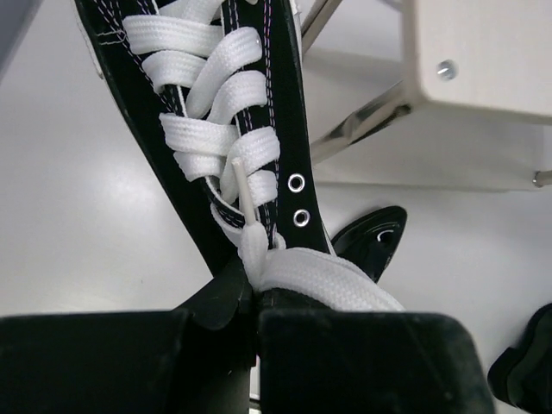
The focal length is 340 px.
Q: Compare the black canvas sneaker near (220, 128) with the spot at (271, 371): which one is closer to the camera? Tell me briefly.
A: Closer: the spot at (271, 371)
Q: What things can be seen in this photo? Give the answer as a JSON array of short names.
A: ["black sneaker", "white shoelace", "black gripper jaws", "pale furniture with metal legs", "shiny black object on the floor", "black object at the right edge", "pale floor"]
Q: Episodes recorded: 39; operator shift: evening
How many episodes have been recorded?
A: 39 episodes
Q: Tell me the distance from the viewpoint to the spot at (3, 327). Tell me briefly.
A: 3.3 cm.
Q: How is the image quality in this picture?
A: The picture is fairly bright, with glare on the pale floor and slightly soft, grainy detail.
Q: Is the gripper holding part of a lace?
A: Yes, it is.
